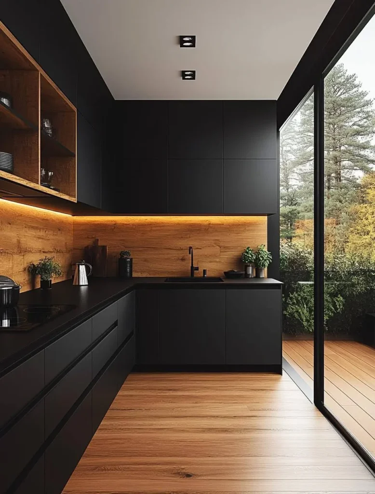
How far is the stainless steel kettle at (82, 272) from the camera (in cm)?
420.3
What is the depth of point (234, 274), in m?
4.938
